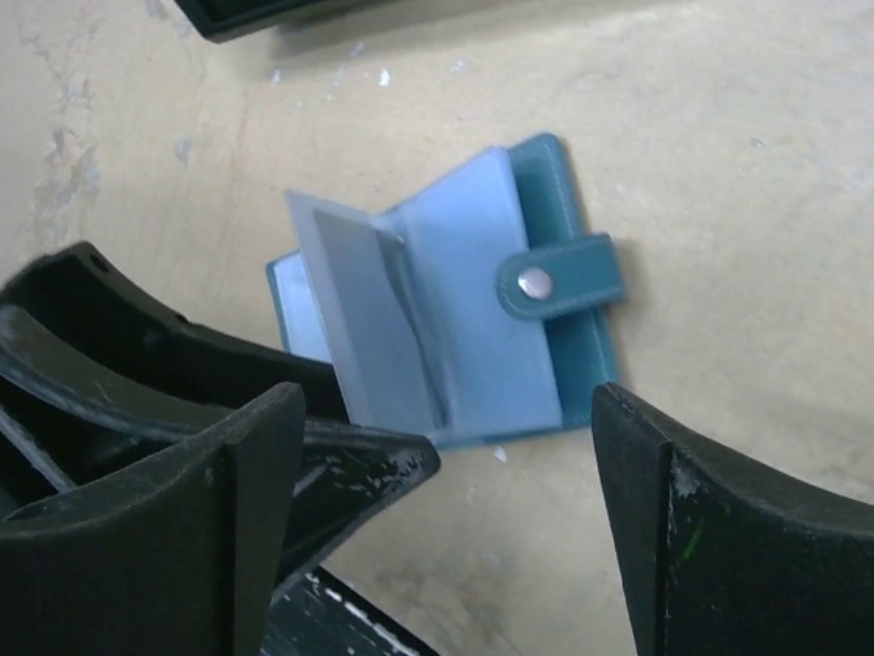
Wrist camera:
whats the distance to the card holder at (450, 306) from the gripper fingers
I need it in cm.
8.7 cm in a straight line.

